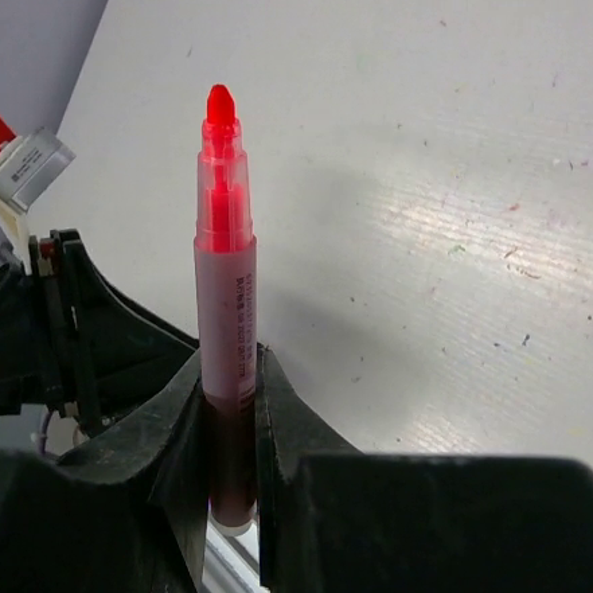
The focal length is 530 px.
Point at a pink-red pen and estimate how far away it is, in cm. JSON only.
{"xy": [223, 226], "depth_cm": 8.7}
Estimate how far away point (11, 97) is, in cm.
68.6
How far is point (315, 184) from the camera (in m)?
0.412
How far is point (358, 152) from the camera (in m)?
0.392
